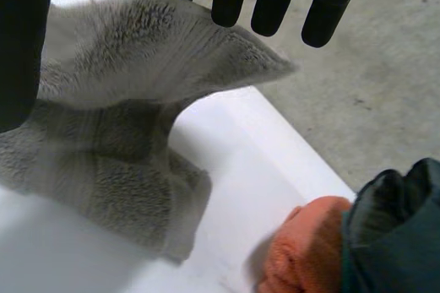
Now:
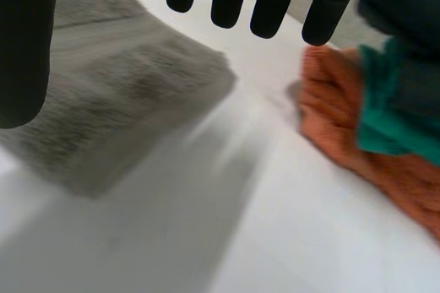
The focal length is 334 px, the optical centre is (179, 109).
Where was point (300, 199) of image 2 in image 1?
out of view
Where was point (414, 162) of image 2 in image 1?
out of view
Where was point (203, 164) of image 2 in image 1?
out of view
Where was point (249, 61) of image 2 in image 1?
[214, 209]
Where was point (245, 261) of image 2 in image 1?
out of view
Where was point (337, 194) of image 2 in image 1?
out of view
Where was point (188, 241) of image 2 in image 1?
out of view
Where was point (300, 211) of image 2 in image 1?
out of view
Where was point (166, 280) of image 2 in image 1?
out of view
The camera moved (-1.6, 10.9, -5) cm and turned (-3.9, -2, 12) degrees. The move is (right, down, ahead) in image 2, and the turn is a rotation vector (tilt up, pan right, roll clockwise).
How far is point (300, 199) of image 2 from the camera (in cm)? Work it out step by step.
Match in image 1: out of view, so can't triangulate
Depth ≈ 21.2 cm
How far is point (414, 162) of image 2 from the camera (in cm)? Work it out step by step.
Match in image 1: out of view, so can't triangulate
Depth ≈ 24.6 cm
